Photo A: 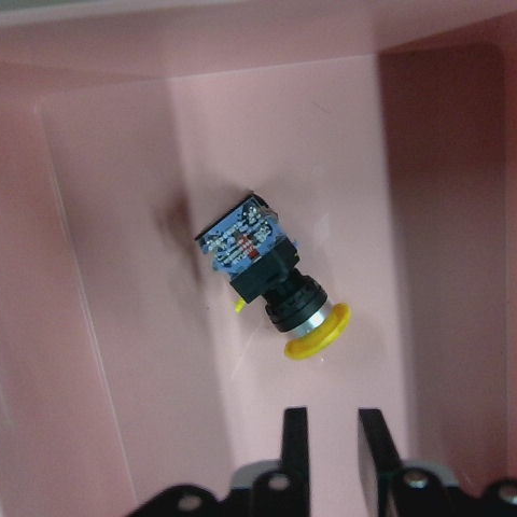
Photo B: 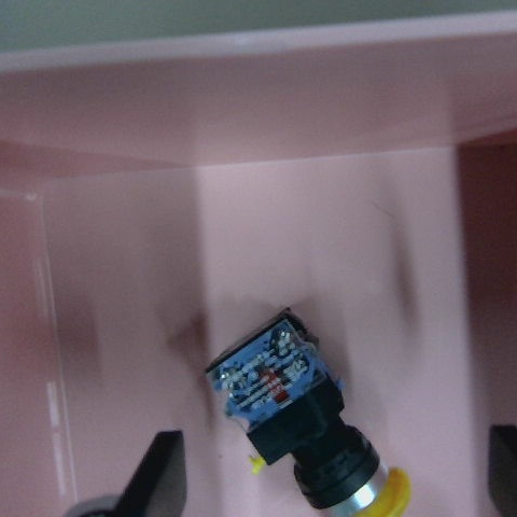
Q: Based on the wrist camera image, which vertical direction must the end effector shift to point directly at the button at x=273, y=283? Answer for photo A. up
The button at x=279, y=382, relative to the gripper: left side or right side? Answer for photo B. left
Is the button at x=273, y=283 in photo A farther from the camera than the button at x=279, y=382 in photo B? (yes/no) yes
